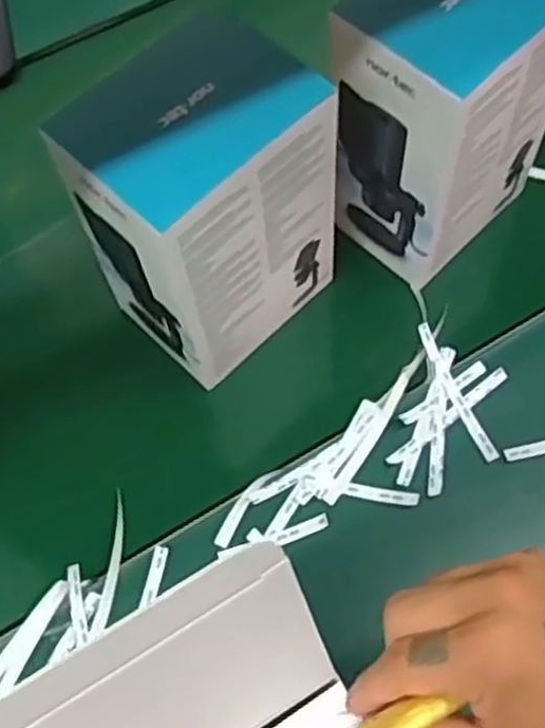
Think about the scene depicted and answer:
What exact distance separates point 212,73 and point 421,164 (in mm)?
162

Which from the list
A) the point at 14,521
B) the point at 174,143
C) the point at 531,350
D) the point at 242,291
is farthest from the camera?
the point at 14,521

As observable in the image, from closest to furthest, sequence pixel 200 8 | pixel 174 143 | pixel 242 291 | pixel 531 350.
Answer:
pixel 174 143 → pixel 242 291 → pixel 531 350 → pixel 200 8

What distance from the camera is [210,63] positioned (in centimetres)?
50.8

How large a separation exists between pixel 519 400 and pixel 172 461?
1.125ft

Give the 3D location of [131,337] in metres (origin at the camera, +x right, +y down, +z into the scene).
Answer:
(-0.135, -0.025, 0.786)

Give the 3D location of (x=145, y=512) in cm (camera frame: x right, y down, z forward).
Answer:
(-12.4, 14.6, 79.8)

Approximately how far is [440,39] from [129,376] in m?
0.42

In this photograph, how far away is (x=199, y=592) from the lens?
0.858 ft

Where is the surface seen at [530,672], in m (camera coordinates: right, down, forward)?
(0.093, 0.111, 0.286)

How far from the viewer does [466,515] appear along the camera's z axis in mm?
612

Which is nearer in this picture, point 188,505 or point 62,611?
point 62,611

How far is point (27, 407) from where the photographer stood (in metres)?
0.76

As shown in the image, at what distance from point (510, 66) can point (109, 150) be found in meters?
0.26

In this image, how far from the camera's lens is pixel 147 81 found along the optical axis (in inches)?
19.80

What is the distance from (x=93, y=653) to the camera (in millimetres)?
253

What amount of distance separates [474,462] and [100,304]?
0.38 m

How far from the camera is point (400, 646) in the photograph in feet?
1.03

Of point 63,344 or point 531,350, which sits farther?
point 63,344

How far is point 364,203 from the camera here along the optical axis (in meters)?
0.67

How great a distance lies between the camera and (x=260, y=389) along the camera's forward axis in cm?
81.3

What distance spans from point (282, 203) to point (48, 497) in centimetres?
38.9

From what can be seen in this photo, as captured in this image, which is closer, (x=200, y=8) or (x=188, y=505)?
(x=188, y=505)
